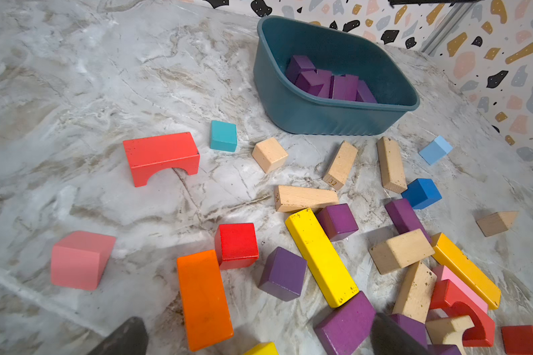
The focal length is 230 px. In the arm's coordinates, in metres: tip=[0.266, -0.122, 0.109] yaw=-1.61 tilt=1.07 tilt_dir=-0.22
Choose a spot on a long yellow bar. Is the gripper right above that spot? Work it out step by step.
Long yellow bar: pixel (448, 255)
Where the gripper would land: (228, 335)
Error right in the picture ≈ 0.263 m
Error up in the picture ≈ 0.082 m
Picture right, in the arm's axes = (cos(yaw), sin(yaw)) = (cos(-1.61), sin(-1.61)) = (-0.039, -0.999)
Picture up, in the arm's axes = (-sin(yaw), cos(yaw)) = (0.999, -0.039)
Move = error right × picture right + error up × picture up = 0.263 × (-0.039, -0.999) + 0.082 × (0.999, -0.039) = (0.072, -0.266) m
Target = tip + move = (0.266, -0.122) + (0.072, -0.266) = (0.338, -0.388) m
Distance to move = √(0.072² + (-0.266)²) = 0.276 m
Lined up (within 0.02 m)? 0.276 ≥ 0.02, so no
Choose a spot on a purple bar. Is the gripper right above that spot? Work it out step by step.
Purple bar: pixel (344, 329)
Where the gripper would land: (228, 335)
Error right in the picture ≈ 0.101 m
Error up in the picture ≈ 0.007 m
Picture right, in the arm's axes = (cos(yaw), sin(yaw)) = (cos(-1.61), sin(-1.61)) = (-0.039, -0.999)
Picture up, in the arm's axes = (-sin(yaw), cos(yaw)) = (0.999, -0.039)
Move = error right × picture right + error up × picture up = 0.101 × (-0.039, -0.999) + 0.007 × (0.999, -0.039) = (0.003, -0.101) m
Target = tip + move = (0.266, -0.122) + (0.003, -0.101) = (0.269, -0.223) m
Distance to move = √(0.003² + (-0.101)²) = 0.101 m
Lined up (within 0.02 m)? 0.101 ≥ 0.02, so no
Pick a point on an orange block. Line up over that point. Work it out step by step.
Orange block: pixel (208, 320)
Where the gripper would land: (228, 335)
Error right in the picture ≈ -0.014 m
Error up in the picture ≈ 0.008 m
Picture right, in the arm's axes = (cos(yaw), sin(yaw)) = (cos(-1.61), sin(-1.61)) = (-0.039, -0.999)
Picture up, in the arm's axes = (-sin(yaw), cos(yaw)) = (0.999, -0.039)
Move = error right × picture right + error up × picture up = -0.014 × (-0.039, -0.999) + 0.008 × (0.999, -0.039) = (0.009, 0.014) m
Target = tip + move = (0.266, -0.122) + (0.009, 0.014) = (0.275, -0.108) m
Distance to move = √(0.009² + 0.014²) = 0.017 m
Lined up before moving (within 0.02 m)? 0.017 < 0.02, so yes
